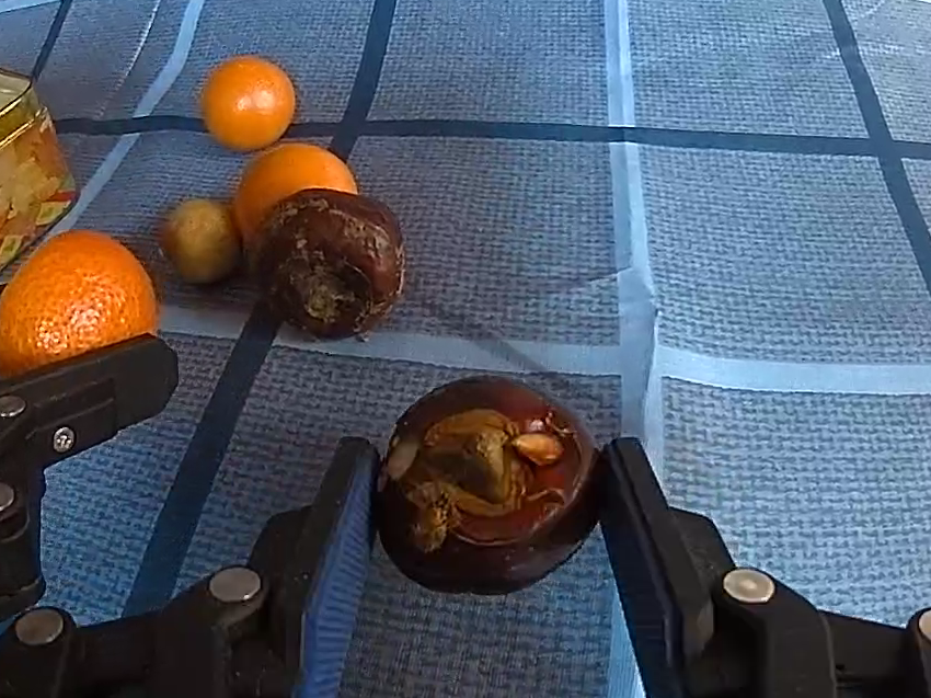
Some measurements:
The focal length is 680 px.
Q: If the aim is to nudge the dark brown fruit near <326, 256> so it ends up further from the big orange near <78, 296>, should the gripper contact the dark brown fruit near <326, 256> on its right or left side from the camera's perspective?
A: left
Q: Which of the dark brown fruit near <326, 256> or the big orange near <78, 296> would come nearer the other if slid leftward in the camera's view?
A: the dark brown fruit
